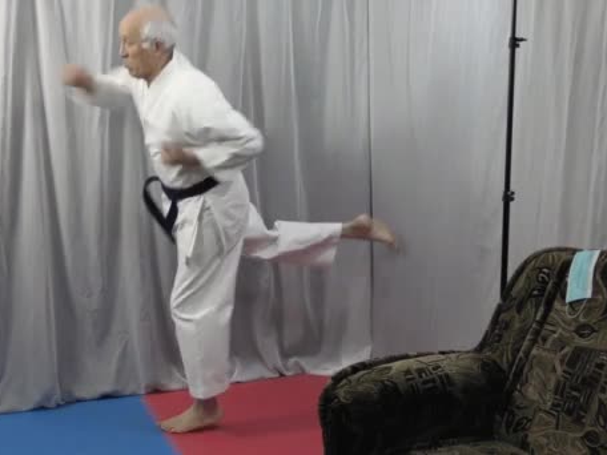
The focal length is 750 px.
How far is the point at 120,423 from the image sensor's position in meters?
2.84

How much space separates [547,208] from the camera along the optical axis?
7.67 feet

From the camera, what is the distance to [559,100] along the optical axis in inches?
89.5

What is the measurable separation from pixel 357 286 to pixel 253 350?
55 centimetres

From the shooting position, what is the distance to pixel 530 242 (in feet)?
7.99

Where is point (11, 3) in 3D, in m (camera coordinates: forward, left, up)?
(2.78, 1.07, 0.82)

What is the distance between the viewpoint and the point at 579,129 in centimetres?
220

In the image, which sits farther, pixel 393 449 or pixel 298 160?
pixel 298 160

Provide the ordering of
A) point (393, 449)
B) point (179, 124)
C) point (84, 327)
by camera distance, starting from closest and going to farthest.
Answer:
1. point (393, 449)
2. point (179, 124)
3. point (84, 327)

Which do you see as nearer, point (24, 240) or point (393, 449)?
point (393, 449)

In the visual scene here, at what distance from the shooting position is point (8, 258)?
291cm

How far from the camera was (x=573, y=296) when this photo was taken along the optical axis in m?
1.88

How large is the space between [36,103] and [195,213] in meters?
0.78

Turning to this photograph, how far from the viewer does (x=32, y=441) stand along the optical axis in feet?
8.79

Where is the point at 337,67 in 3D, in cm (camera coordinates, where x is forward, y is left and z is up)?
(329, -15, 70)

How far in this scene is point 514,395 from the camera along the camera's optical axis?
192 centimetres

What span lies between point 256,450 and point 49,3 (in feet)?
5.93

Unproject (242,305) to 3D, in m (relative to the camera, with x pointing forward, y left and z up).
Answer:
(3.31, 0.27, -0.34)

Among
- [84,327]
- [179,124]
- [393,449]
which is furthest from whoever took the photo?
[84,327]

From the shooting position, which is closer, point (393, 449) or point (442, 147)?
point (393, 449)

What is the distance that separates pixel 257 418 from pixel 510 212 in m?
1.23

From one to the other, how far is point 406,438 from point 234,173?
4.00 ft

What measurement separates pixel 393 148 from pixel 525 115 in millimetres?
857
